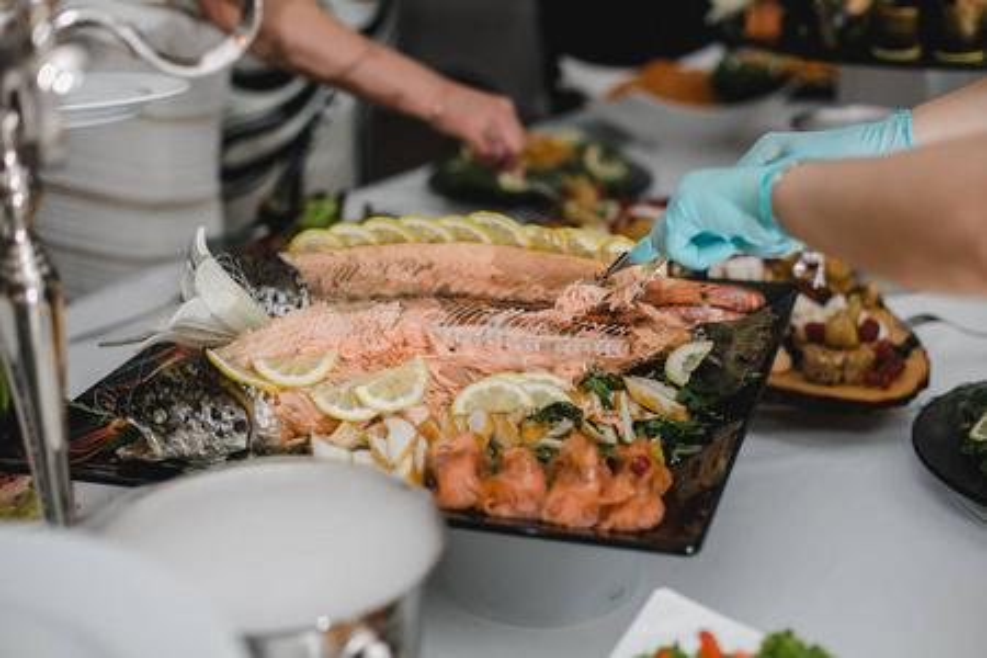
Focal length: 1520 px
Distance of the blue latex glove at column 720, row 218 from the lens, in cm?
roughly 121.6 cm
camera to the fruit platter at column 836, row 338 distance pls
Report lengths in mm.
roughly 1504 mm
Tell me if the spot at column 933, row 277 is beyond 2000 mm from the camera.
no
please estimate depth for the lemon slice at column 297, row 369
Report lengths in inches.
roughly 53.4 in
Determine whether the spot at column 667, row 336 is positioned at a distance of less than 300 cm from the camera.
yes
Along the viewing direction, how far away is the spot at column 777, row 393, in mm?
roughly 1510 mm
